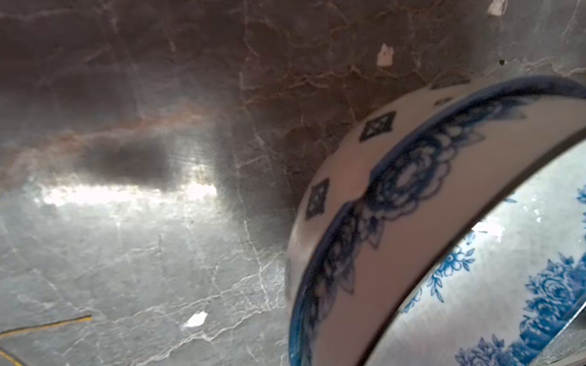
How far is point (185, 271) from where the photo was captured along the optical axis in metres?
0.15

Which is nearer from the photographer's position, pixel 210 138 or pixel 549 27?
pixel 210 138

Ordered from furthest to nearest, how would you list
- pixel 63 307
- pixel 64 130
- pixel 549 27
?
pixel 549 27, pixel 63 307, pixel 64 130

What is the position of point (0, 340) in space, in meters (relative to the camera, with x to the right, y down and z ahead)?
(-0.091, 0.047, 0.134)

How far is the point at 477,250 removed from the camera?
150 millimetres

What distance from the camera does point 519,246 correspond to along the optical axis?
14.3 cm

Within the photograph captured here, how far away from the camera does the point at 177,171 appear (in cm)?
13.1

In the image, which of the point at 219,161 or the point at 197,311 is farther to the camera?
the point at 197,311

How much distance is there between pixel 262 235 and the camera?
152 millimetres

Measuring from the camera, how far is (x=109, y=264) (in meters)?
0.14

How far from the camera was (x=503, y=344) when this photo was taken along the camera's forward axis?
0.469ft

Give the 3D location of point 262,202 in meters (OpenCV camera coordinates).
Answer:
(-0.010, 0.007, 0.145)

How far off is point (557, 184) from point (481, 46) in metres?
0.06

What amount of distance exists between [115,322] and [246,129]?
7.9 cm

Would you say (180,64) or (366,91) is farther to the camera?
(366,91)

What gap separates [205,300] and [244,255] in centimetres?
2.3

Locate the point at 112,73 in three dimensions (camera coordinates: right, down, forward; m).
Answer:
(-0.046, -0.026, 0.114)

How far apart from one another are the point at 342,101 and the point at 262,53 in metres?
0.03

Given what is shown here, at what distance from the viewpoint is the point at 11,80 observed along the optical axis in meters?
0.11

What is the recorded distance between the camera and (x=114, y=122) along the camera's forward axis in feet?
0.39

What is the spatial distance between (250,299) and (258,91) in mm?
79

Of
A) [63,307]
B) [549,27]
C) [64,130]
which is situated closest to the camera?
[64,130]

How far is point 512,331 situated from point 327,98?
10.8 centimetres
